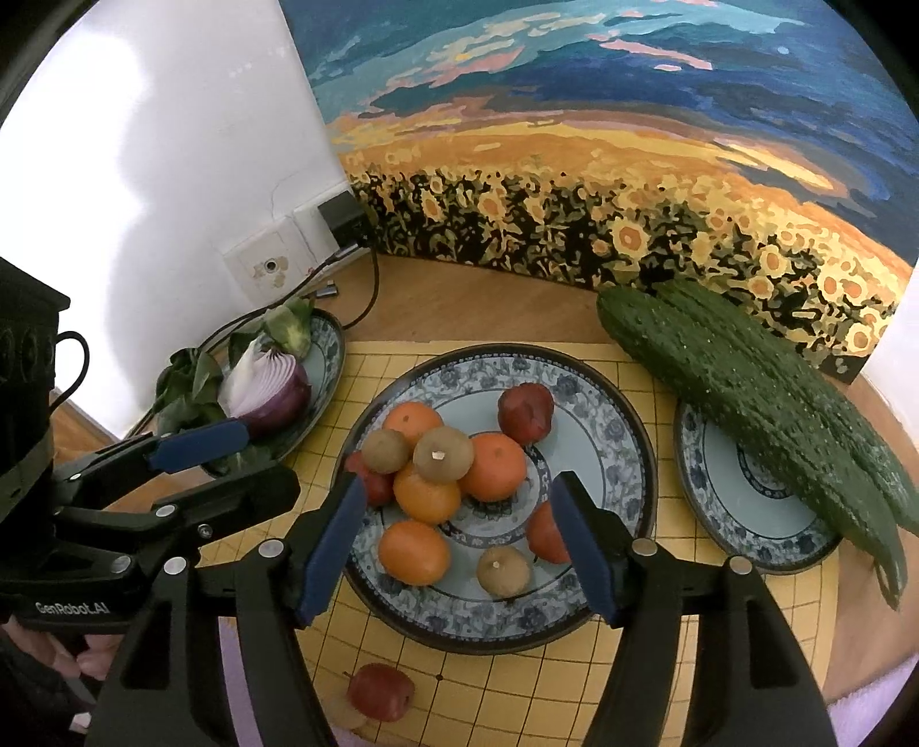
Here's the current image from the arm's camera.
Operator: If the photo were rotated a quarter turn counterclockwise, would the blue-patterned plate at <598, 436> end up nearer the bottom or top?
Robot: Top.
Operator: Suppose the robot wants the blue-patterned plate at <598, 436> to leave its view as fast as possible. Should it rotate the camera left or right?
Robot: Left.
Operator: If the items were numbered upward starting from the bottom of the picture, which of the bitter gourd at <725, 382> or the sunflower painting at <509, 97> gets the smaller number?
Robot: The bitter gourd.
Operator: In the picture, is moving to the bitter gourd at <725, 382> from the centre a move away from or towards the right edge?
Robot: Towards.
